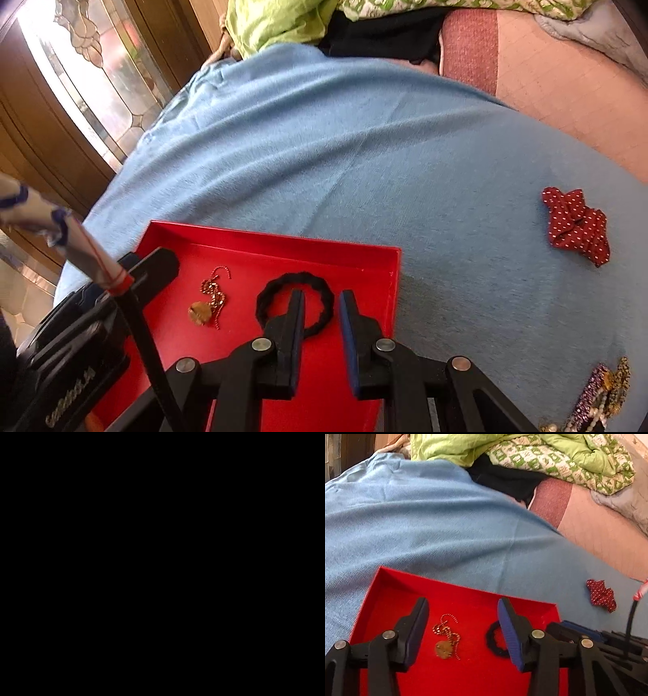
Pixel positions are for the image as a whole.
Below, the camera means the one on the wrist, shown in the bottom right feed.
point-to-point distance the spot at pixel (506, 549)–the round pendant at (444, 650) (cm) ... 22.2
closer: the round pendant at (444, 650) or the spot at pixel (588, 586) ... round pendant at (444, 650)
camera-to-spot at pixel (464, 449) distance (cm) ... 41.1
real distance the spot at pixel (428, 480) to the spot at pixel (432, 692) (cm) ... 45.0
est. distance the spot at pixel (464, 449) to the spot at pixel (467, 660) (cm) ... 50.4
